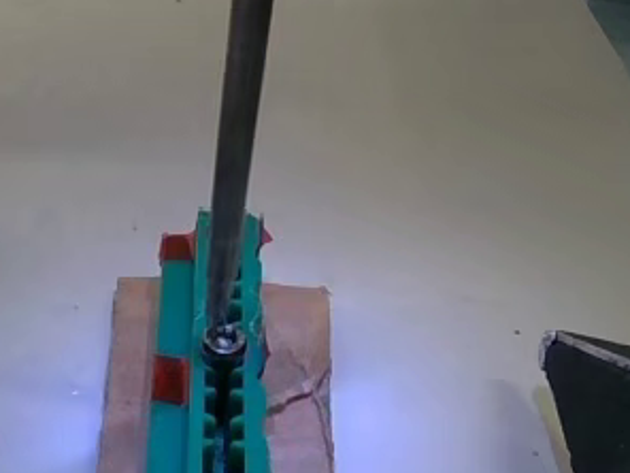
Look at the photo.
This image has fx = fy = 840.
> If you measured straight from the spot at (105, 284) to the spot at (50, 128) with a ruler, what would you get?
3.9cm.
> Give the depth of the spot at (173, 467) relative to the camera.
8.4cm.
> Distance of the spot at (179, 310) relative to the spot at (424, 380)?
3.3cm.
> Report the depth value at the spot at (179, 310).
9.7cm.
> Distance between the spot at (479, 135) and the spot at (173, 467) please
8.8cm.
